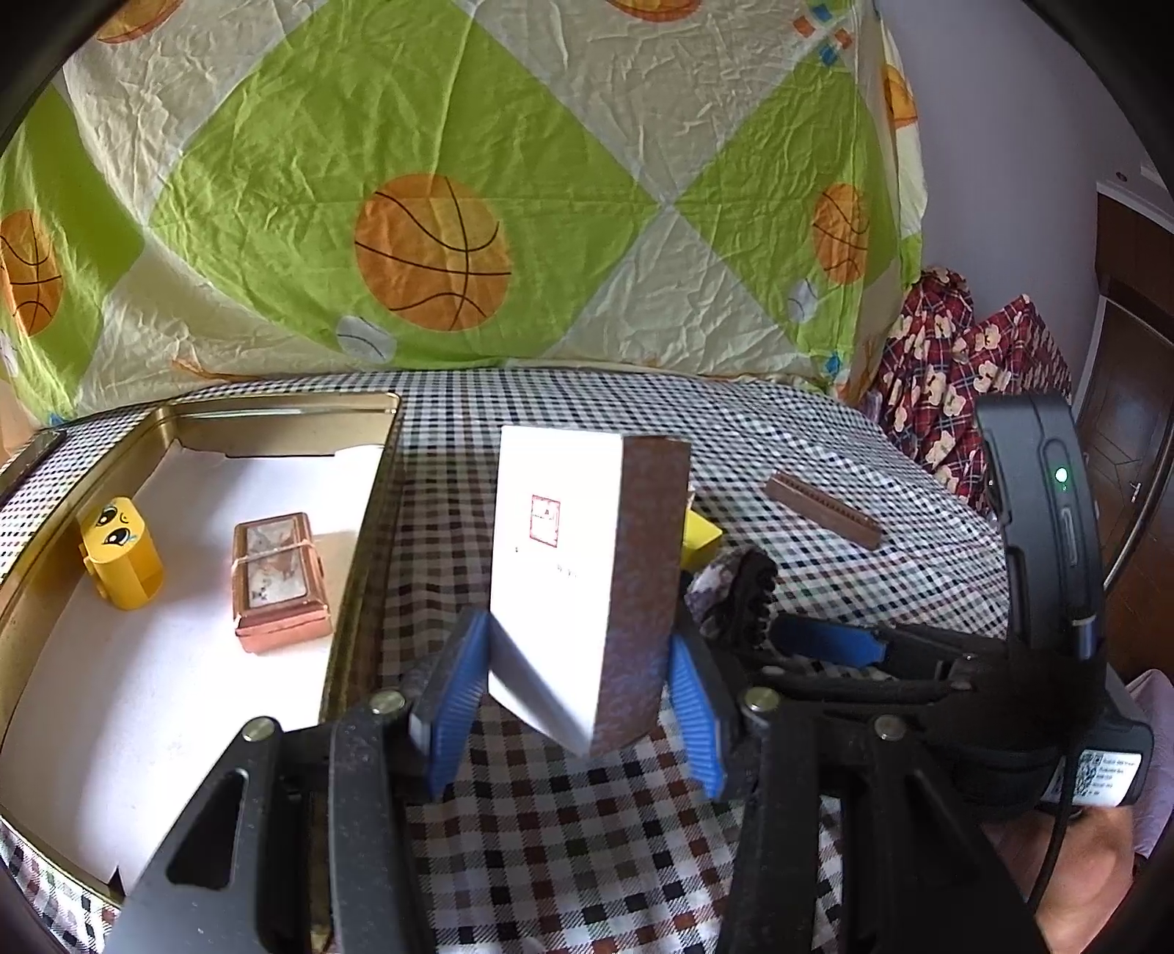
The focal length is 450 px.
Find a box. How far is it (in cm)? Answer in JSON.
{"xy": [588, 521], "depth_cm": 8.8}
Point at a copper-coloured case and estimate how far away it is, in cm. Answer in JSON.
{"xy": [279, 588], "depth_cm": 15.4}
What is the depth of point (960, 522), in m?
0.345
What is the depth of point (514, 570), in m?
0.104
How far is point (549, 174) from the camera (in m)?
0.349
